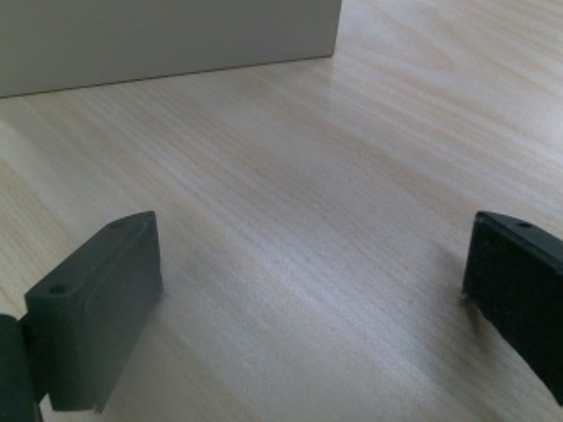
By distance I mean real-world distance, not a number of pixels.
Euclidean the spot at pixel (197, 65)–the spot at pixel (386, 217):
9.1 centimetres
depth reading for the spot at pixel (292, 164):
12.9 centimetres
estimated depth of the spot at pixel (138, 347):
9.9 centimetres
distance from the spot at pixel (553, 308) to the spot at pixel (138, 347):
9.3 centimetres
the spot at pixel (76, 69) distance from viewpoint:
13.8 centimetres
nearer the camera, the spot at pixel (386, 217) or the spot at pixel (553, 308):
the spot at pixel (553, 308)
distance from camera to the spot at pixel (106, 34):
12.9 centimetres
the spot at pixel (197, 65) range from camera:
14.7 centimetres
